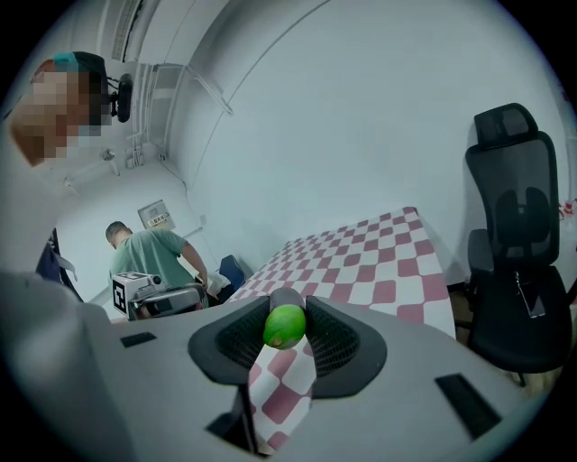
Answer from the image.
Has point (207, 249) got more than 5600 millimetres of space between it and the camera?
No.

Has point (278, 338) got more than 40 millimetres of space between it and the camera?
Yes.

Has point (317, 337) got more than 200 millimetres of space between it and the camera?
No.

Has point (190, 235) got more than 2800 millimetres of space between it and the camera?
No.

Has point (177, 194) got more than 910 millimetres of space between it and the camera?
Yes.

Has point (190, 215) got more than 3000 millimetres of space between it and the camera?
No.

